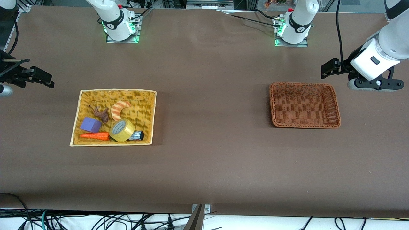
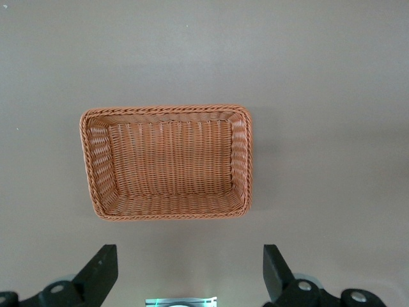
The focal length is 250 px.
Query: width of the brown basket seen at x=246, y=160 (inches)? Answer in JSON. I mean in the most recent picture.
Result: {"estimate_in": 9.4}
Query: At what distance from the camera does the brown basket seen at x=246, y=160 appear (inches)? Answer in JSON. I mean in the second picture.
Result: {"estimate_in": 20.0}
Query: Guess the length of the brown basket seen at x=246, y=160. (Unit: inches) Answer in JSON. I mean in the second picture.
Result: {"estimate_in": 13.4}
